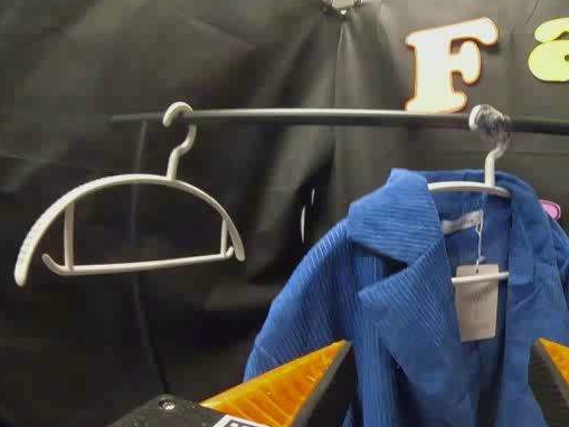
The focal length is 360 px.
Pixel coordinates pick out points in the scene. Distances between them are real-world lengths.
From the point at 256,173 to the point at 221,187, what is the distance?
0.355 feet

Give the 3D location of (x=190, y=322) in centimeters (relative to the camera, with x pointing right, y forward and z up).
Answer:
(-21.5, 70.2, -24.6)

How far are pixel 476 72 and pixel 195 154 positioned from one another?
2.305ft

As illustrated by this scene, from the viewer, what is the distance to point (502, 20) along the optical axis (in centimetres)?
67.5

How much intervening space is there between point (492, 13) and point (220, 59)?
72.3 centimetres

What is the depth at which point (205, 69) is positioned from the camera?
0.743 metres

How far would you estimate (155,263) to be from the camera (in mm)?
363

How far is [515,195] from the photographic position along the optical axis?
28.2 centimetres

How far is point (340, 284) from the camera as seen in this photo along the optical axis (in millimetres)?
218

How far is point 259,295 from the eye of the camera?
0.841 meters

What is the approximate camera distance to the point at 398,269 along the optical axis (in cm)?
20.9

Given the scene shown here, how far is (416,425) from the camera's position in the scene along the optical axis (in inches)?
8.56

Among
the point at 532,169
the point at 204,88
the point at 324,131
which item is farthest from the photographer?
the point at 324,131

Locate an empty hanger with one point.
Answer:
(124, 223)

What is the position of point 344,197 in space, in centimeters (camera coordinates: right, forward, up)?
(15.9, 93.3, 4.8)

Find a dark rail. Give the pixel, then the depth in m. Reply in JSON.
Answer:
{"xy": [445, 120], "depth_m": 0.289}

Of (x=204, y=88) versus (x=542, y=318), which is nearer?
(x=542, y=318)

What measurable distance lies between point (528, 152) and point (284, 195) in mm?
592

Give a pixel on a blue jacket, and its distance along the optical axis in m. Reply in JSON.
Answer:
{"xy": [420, 334], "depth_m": 0.195}

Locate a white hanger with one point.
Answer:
[484,187]

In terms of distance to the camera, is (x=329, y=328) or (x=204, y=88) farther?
(x=204, y=88)
